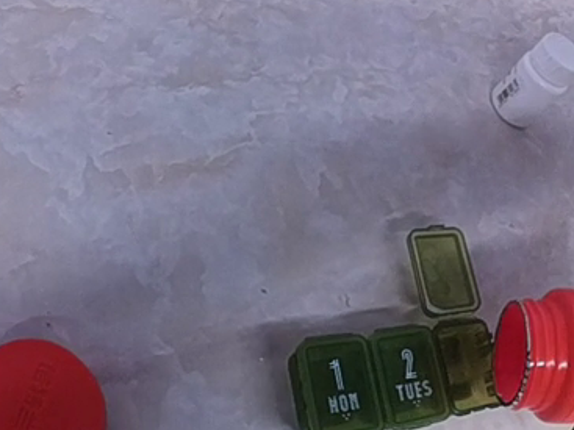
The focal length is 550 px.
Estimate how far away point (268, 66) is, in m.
0.290
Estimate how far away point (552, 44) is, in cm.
29.0
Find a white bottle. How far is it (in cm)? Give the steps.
Position in the image: (551, 66)
Edges: (518, 60), (555, 99)
Apparent size = sqrt((555 - 518)^2 + (99 - 60)^2) = 54 px
Physical size: about 3.1 cm
Depth = focal length * physical size / apparent size = 550 * 3.1 / 54 = 31.6 cm
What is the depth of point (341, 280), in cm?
24.3
